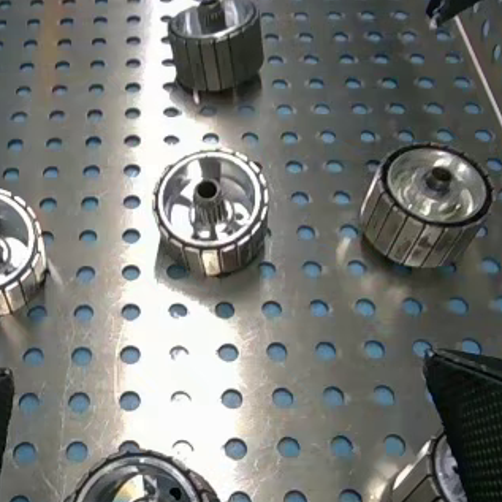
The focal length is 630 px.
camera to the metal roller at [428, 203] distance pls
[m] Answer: 0.194 m.
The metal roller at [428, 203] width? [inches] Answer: 1.4 in.
